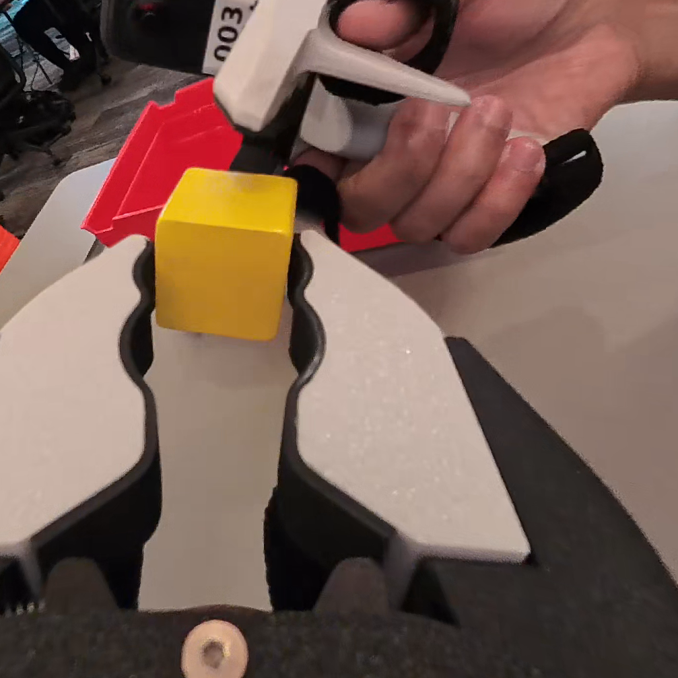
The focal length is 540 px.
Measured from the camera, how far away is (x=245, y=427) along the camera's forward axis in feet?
1.232

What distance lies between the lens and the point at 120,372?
81 mm

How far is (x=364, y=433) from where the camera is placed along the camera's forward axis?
0.080 metres

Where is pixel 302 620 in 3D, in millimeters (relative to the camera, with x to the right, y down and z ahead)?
(-4, 26, 55)

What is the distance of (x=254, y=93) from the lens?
0.350 ft

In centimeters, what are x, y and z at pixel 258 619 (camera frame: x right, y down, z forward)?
(-0.9, 2.6, 5.5)

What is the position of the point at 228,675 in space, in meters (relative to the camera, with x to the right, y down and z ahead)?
(-0.011, 0.032, 0.054)

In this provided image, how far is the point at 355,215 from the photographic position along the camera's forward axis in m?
0.219

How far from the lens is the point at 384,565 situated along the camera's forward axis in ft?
0.227

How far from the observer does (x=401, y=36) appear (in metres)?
0.167

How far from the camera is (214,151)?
57.7 centimetres

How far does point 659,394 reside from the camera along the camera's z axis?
0.319m
